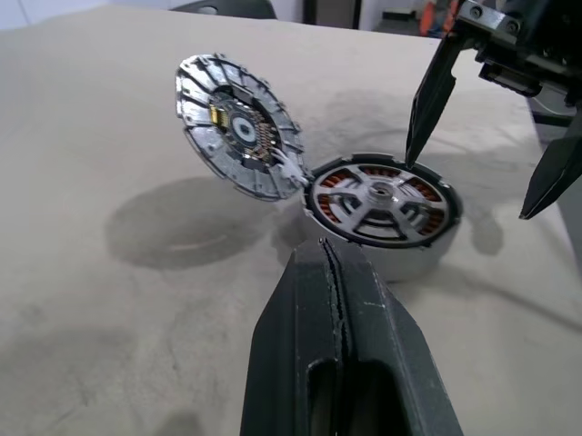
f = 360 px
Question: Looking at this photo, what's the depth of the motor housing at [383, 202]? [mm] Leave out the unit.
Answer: 206

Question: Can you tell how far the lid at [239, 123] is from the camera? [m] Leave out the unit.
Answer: 0.200

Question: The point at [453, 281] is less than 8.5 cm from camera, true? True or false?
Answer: False

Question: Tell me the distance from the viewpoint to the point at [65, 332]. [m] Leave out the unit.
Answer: 0.169

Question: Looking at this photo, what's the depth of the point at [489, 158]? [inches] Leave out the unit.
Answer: 11.0

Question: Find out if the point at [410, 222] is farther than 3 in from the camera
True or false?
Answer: True

